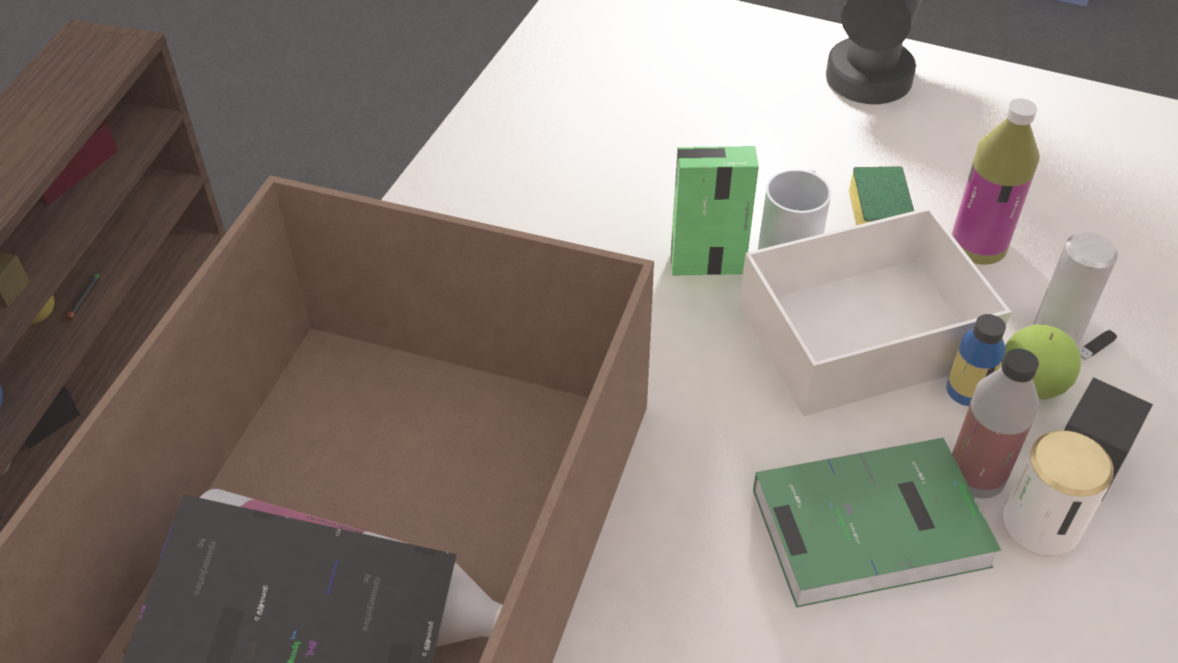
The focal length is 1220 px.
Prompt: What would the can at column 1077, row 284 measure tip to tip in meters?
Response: About 0.1 m

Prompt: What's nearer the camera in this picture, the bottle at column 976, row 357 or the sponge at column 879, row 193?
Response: The bottle

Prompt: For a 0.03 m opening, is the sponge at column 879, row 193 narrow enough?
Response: No

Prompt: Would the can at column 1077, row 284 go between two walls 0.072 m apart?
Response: Yes

